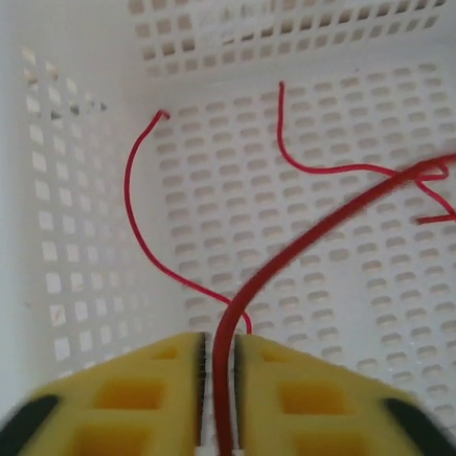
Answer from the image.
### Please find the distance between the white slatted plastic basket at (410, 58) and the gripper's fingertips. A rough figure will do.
8 inches

